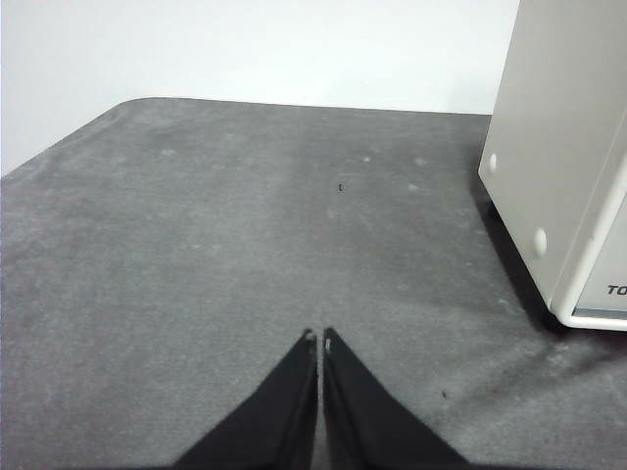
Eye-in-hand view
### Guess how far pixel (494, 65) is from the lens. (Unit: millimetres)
650

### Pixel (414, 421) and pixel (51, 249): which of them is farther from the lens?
pixel (51, 249)

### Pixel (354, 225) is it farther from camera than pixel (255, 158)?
no

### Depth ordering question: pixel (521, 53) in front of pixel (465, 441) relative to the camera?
no

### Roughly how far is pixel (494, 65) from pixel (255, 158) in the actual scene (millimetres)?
387

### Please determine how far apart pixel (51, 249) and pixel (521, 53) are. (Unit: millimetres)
395

